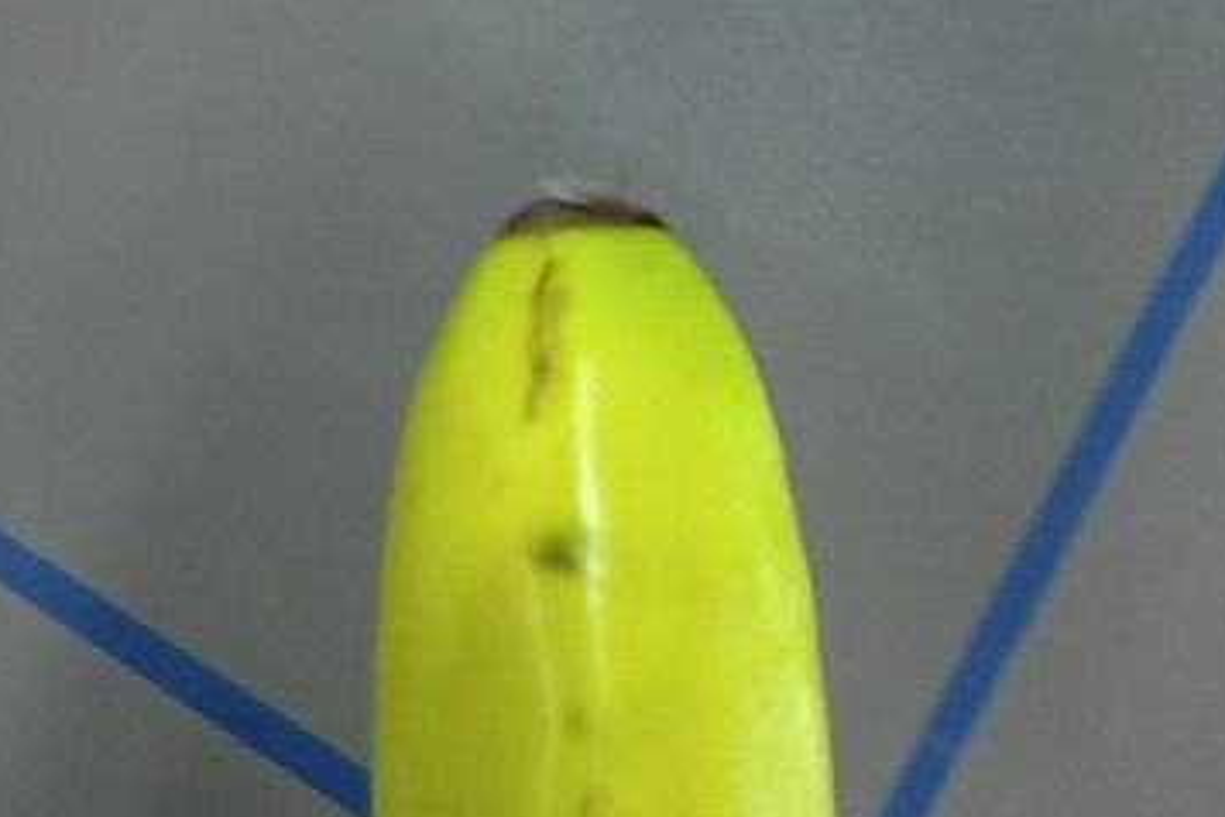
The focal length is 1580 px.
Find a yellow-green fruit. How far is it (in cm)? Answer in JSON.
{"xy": [602, 715], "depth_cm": 12.9}
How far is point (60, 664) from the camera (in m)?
0.379
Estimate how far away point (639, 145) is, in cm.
40.1
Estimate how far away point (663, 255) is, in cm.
15.4
